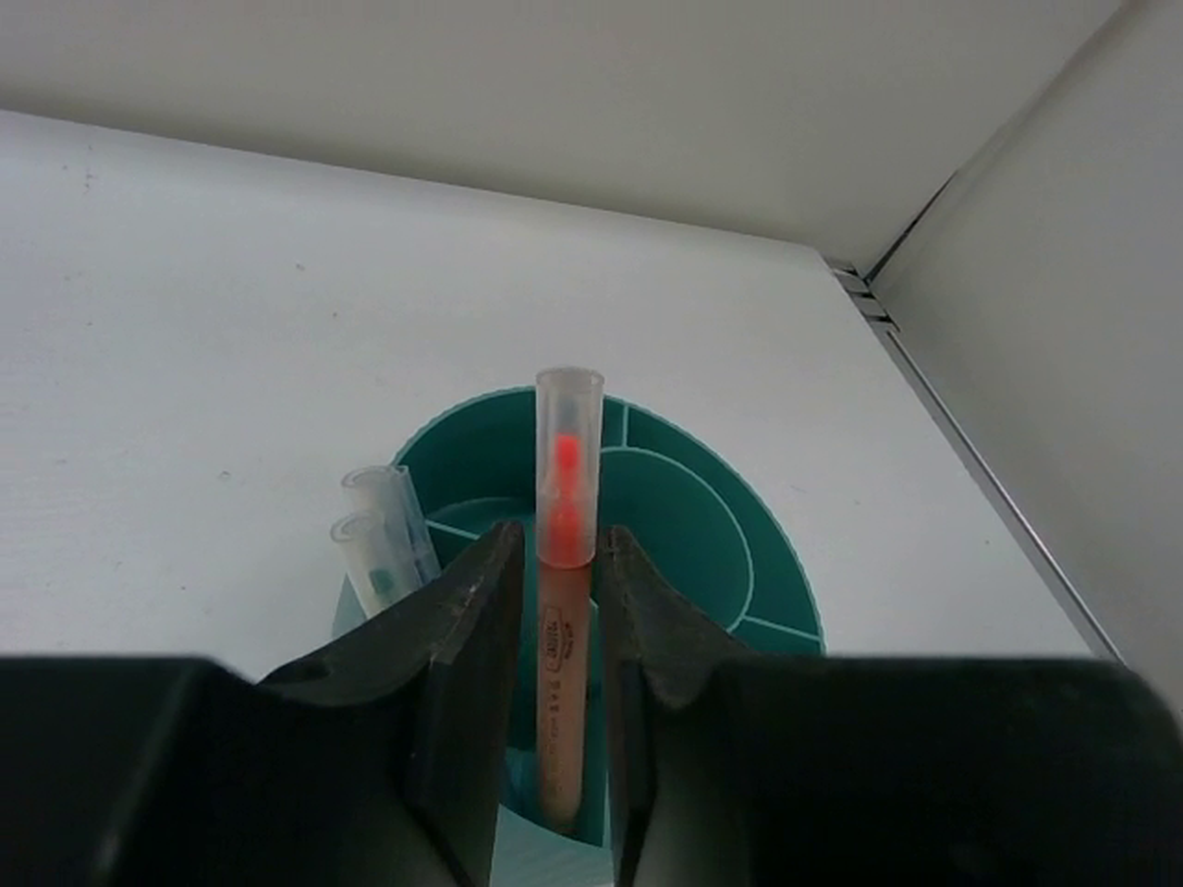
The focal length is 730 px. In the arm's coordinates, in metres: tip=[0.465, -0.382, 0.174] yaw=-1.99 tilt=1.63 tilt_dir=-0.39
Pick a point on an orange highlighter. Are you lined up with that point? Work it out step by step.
Orange highlighter: pixel (568, 392)
Going straight down, the gripper lands at: (557, 536)
Offset right in the picture ~ -0.011 m
Offset up in the picture ~ 0.009 m
Picture right, in the arm's axes = (cos(yaw), sin(yaw)) = (cos(-1.99), sin(-1.99)) = (-0.407, -0.913)
Picture up, in the arm's axes = (-sin(yaw), cos(yaw)) = (0.913, -0.407)
Move = offset right * picture right + offset up * picture up = -0.011 * (-0.407, -0.913) + 0.009 * (0.913, -0.407) = (0.013, 0.006) m
Target = tip + move = (0.465, -0.382) + (0.013, 0.006) = (0.478, -0.376) m
Length of the move = sqrt(0.013**2 + 0.006**2) = 0.014 m
Lined up (within 0.02 m)? 0.014 < 0.02, so yes
